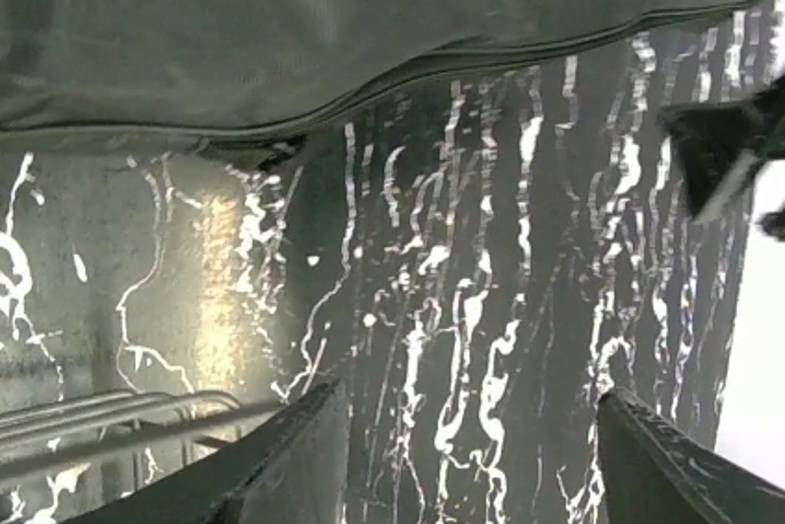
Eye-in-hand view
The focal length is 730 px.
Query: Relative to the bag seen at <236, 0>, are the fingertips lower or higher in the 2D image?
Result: lower
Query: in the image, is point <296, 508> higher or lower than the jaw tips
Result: lower
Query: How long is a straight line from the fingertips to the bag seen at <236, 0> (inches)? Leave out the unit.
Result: 7.6
